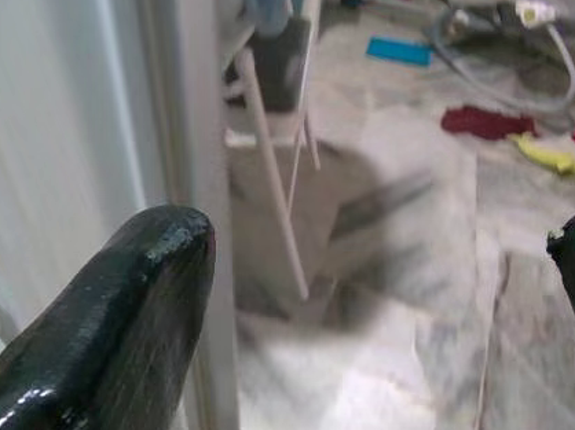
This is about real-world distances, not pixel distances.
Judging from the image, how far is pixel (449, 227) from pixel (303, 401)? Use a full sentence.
Measured in 3D, the distance from pixel (449, 227) to pixel (303, 401) is 54.0 cm.
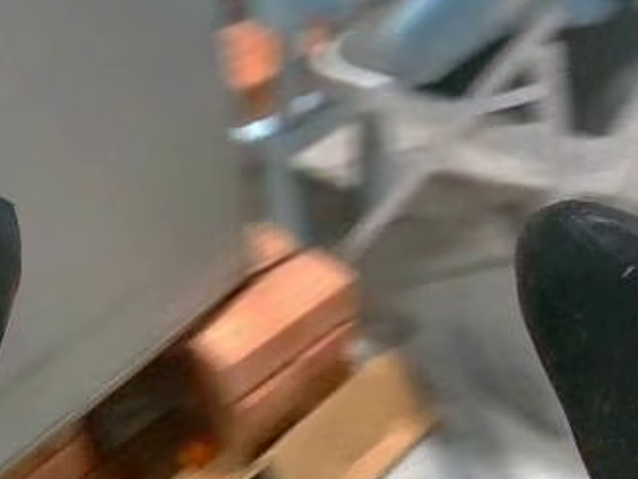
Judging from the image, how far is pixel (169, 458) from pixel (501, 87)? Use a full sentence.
Measured in 3D, the distance from pixel (169, 458) to pixel (501, 87) is 59.9 cm.
